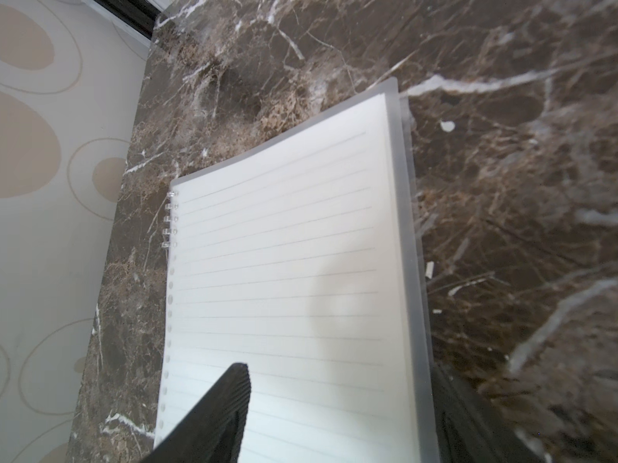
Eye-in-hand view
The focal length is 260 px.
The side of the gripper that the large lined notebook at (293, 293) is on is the left.
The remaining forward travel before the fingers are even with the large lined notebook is 4.8 cm.
